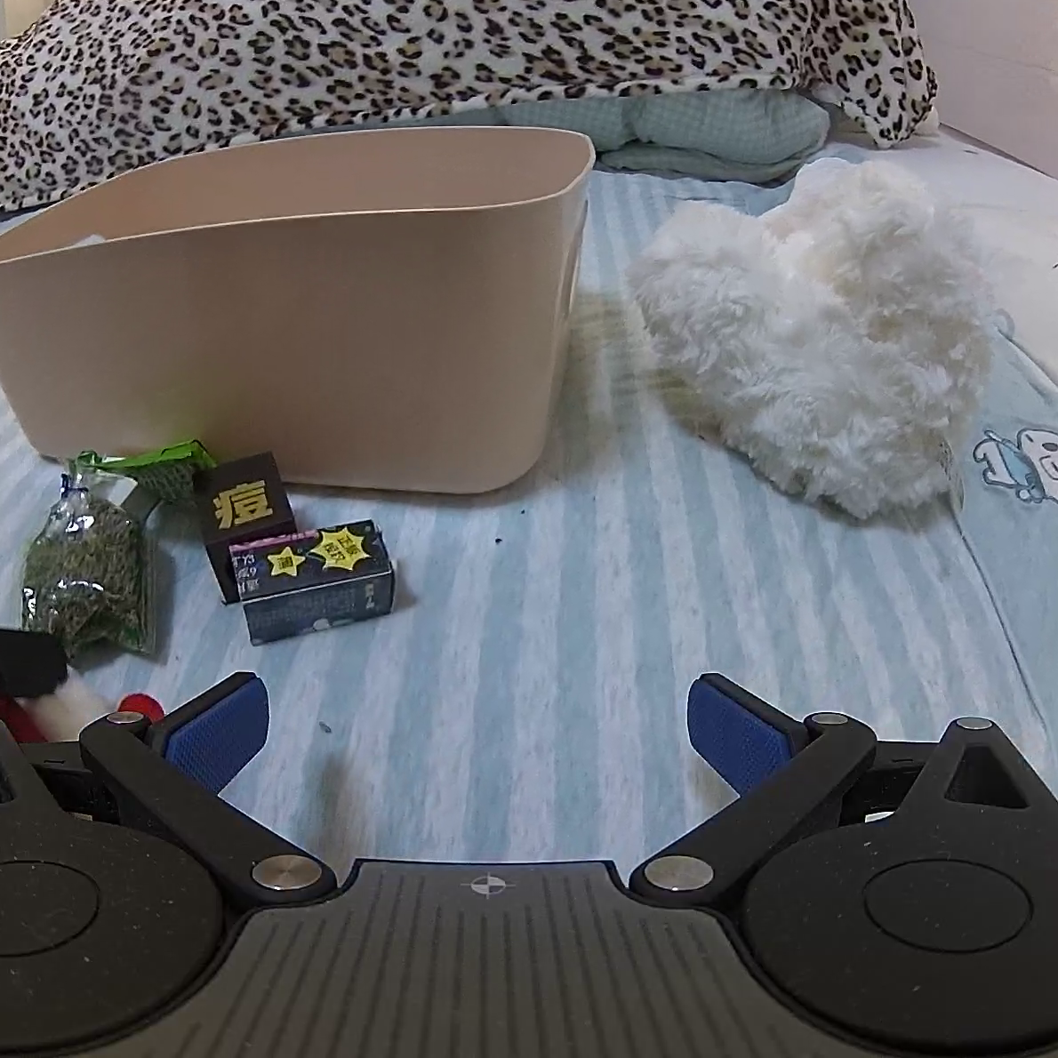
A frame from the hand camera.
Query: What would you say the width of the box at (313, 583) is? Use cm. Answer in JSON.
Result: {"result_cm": 3.2}
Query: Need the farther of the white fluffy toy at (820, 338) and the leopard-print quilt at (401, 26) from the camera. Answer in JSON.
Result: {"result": "leopard-print quilt"}
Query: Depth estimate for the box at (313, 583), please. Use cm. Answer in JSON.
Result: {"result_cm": 20.3}
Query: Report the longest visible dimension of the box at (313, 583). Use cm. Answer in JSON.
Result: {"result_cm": 5.0}
